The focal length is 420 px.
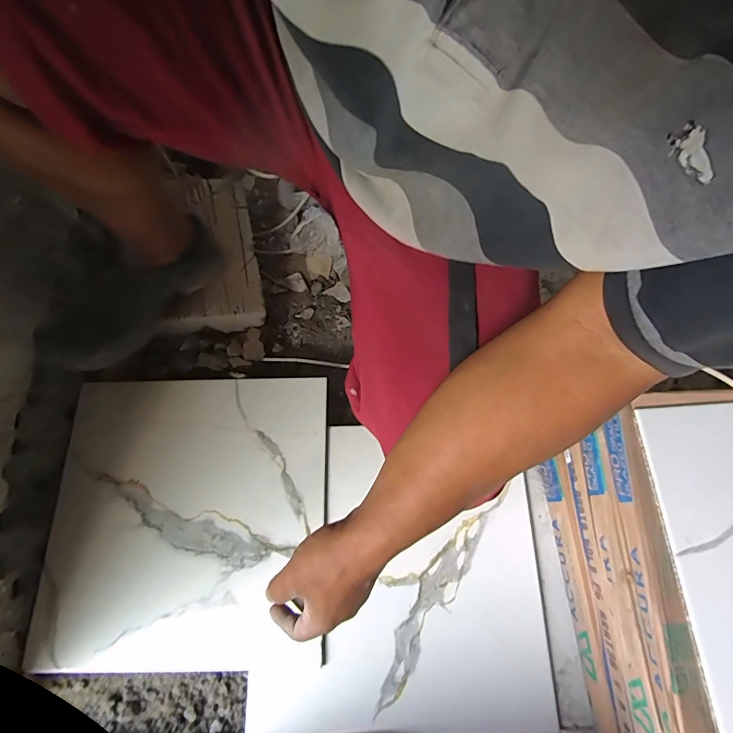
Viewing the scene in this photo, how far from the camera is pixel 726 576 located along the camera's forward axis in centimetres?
40.8

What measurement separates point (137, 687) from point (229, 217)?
30.00 inches

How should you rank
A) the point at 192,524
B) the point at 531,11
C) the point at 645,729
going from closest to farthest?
the point at 531,11 < the point at 645,729 < the point at 192,524

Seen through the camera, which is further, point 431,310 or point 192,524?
point 192,524

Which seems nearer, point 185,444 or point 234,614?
point 234,614

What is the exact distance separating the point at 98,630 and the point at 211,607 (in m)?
0.152

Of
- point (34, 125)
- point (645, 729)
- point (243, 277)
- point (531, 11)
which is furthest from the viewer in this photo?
point (243, 277)

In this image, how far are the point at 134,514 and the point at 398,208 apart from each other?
58.5 centimetres

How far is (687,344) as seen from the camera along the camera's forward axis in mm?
216

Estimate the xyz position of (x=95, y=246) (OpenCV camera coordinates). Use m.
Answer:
(-0.475, -0.210, 0.730)

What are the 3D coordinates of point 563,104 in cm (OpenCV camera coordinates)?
(8.3, -11.0, 17.4)

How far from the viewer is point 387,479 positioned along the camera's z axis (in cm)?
32.6

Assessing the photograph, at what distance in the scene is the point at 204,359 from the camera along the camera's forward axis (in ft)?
2.353

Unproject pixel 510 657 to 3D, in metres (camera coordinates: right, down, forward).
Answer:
(0.196, 0.397, 0.567)

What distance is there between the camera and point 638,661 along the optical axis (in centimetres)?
43.0

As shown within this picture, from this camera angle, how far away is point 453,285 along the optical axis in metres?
0.363

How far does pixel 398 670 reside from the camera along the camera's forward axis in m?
0.556

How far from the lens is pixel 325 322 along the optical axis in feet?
2.573

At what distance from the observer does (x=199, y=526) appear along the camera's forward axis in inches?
24.12

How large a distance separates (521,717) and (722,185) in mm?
653

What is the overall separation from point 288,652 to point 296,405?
1.123 ft

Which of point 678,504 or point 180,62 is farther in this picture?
point 678,504

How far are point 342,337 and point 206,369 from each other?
244mm
